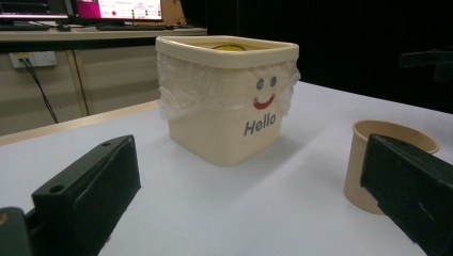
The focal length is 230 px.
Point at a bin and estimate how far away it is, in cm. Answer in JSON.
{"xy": [230, 76], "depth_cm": 24.3}
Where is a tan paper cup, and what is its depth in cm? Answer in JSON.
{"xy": [365, 127], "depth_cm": 25.7}
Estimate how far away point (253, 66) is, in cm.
25.4
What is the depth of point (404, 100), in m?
1.025
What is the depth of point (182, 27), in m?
1.856
